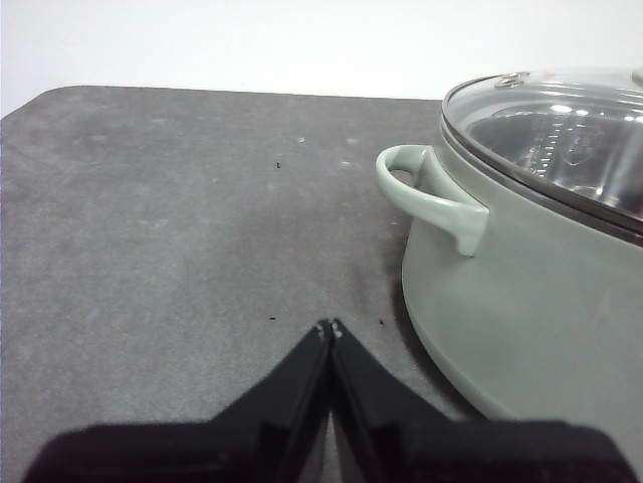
The additional distance from the camera to the spot at pixel column 600, row 184, beyond the spot at pixel column 462, row 140, is 13.0 cm.
